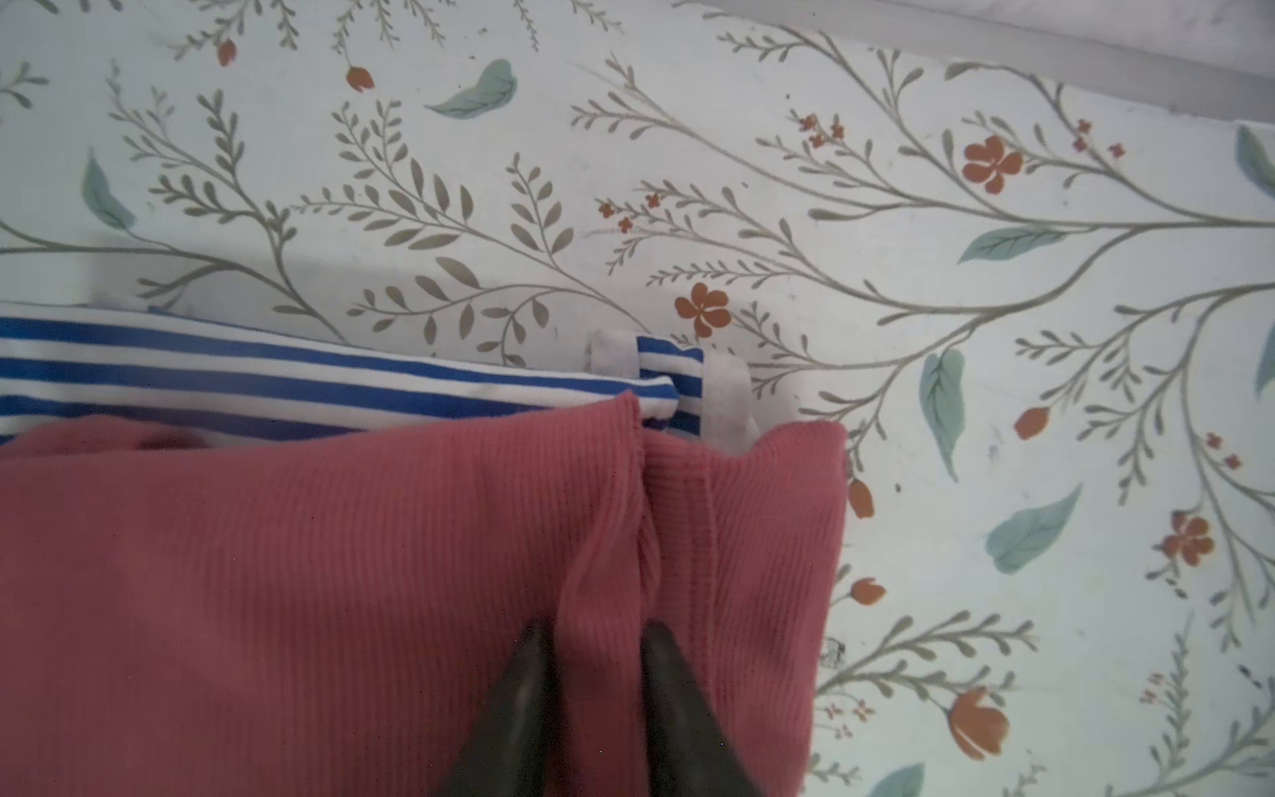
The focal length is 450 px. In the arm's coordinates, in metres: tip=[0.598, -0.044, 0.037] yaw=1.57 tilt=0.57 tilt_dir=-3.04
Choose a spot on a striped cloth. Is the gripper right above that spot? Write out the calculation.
Striped cloth: pixel (706, 372)
Going straight down, the gripper lands at: (598, 653)
Gap right in the picture: about 0.028 m
Gap up in the picture: about 0.059 m
Picture right, in the arm's axes = (cos(yaw), sin(yaw)) = (cos(1.57), sin(1.57)) = (0.001, 1.000)
Picture up, in the arm's axes = (-sin(yaw), cos(yaw)) = (-1.000, 0.001)
Move = gap right * picture right + gap up * picture up = 0.028 * (0.001, 1.000) + 0.059 * (-1.000, 0.001) = (-0.059, 0.028) m
Target = tip + move = (0.598, -0.044) + (-0.059, 0.028) = (0.539, -0.016) m
Distance to move = sqrt((-0.059)^2 + 0.028^2) = 0.065 m
Lined up (within 0.02 m)? 0.065 >= 0.02, so no
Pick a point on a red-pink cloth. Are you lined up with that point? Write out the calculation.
Red-pink cloth: pixel (267, 612)
Going straight down, the gripper lands at: (598, 653)
Gap right in the picture: about -0.063 m
Gap up in the picture: about 0.011 m
Picture right, in the arm's axes = (cos(yaw), sin(yaw)) = (cos(1.57), sin(1.57)) = (0.001, 1.000)
Picture up, in the arm's axes = (-sin(yaw), cos(yaw)) = (-1.000, 0.001)
Move = gap right * picture right + gap up * picture up = -0.063 * (0.001, 1.000) + 0.011 * (-1.000, 0.001) = (-0.011, -0.063) m
Target = tip + move = (0.598, -0.044) + (-0.011, -0.063) = (0.587, -0.107) m
Distance to move = sqrt((-0.011)^2 + (-0.063)^2) = 0.064 m
Lined up (within 0.02 m)? 0.064 >= 0.02, so no
